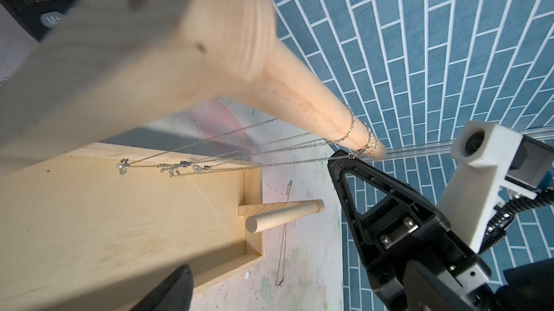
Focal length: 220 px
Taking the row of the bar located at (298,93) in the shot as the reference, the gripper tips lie below it.
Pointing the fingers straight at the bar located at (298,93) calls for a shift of 0 mm to the left and 71 mm up.
